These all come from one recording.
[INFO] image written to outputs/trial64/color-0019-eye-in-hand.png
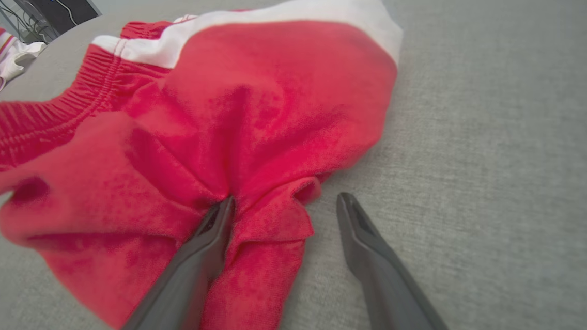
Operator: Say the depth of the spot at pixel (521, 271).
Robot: 7.0 centimetres
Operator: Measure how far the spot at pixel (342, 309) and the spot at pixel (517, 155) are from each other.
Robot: 7.9 centimetres
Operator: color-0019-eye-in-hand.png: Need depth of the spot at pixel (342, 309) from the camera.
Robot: 7.7 centimetres
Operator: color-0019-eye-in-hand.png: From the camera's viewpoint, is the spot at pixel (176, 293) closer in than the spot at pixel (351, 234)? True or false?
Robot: true
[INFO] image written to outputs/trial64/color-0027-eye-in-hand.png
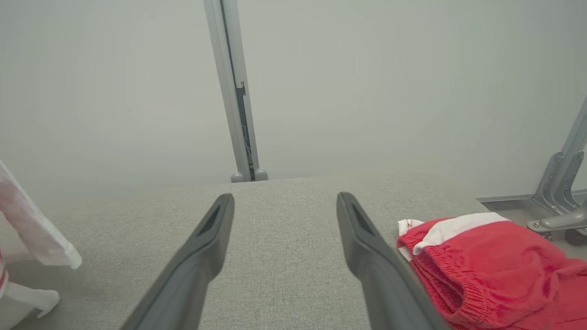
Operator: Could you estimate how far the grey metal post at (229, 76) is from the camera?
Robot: 66.9 centimetres
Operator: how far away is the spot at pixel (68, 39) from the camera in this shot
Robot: 59.5 centimetres
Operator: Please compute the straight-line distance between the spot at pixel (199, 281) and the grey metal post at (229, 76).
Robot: 67.0 centimetres
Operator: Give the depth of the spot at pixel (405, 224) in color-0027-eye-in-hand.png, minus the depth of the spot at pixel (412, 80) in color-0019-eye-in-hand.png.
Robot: 19.1 centimetres
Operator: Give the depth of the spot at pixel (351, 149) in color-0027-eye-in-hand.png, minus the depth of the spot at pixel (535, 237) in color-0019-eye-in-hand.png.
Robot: 70.8 centimetres
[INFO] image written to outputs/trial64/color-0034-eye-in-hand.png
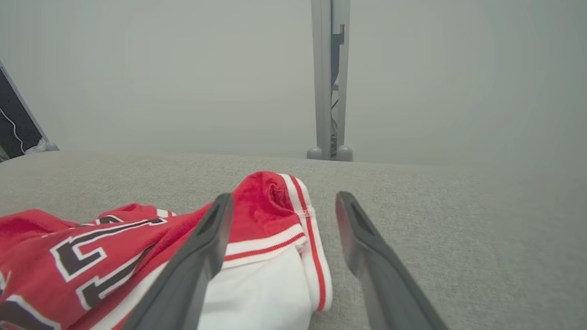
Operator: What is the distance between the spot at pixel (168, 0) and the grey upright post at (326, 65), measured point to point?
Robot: 37.0 centimetres
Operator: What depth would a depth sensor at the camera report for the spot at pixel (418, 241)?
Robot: 20.8 centimetres
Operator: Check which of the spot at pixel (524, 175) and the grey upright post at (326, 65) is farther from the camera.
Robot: the grey upright post at (326, 65)
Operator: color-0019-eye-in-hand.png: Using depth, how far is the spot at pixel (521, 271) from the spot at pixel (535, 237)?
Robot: 1.2 centimetres
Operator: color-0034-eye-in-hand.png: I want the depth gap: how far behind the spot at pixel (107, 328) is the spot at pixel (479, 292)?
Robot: 4.3 centimetres
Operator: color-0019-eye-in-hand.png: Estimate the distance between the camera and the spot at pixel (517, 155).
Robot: 8.9 centimetres
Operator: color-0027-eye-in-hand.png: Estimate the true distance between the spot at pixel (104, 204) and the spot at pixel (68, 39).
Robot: 46.4 centimetres
